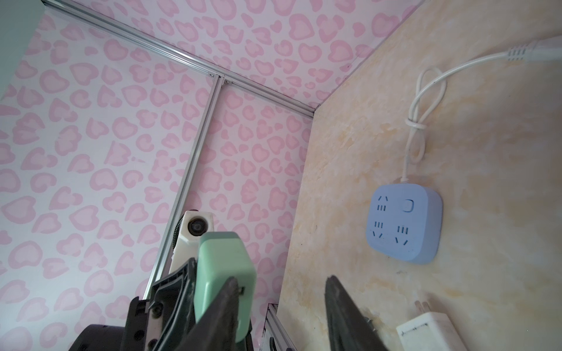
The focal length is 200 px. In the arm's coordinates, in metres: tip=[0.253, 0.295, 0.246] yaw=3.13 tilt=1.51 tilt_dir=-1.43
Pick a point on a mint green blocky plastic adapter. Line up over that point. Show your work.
Mint green blocky plastic adapter: at (223, 261)
Where the gripper would land: right of the image
Error right in the image ~ -0.007 m
Error up in the image ~ 0.010 m
Image right, in the arm's axes = (cos(yaw), sin(yaw)) = (cos(3.13), sin(3.13)) = (-1.000, 0.012)
Image up, in the arm's axes = (-sin(yaw), cos(yaw)) = (-0.012, -1.000)
Move = error right * image right + error up * image up = -0.007 * (-1.000, 0.012) + 0.010 * (-0.012, -1.000) = (0.007, -0.010) m
Target = tip + move = (0.253, 0.295) + (0.007, -0.010) = (0.260, 0.285) m
Distance to move = sqrt(0.007**2 + (-0.010)**2) = 0.012 m
Lined up to begin with (within 0.02 m)? 0.012 < 0.02, so yes
